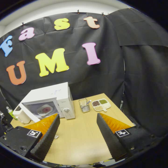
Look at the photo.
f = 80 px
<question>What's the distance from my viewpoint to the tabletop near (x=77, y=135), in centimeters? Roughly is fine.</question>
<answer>38 cm</answer>
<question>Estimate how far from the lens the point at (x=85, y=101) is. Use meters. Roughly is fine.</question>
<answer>0.68 m</answer>
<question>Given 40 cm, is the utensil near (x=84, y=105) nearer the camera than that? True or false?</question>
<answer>False</answer>
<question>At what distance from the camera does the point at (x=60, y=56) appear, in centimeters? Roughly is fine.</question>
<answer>74 cm</answer>
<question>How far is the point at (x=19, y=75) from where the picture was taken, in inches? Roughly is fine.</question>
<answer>25 in</answer>
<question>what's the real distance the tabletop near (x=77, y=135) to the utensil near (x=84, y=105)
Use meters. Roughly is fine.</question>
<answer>0.30 m</answer>
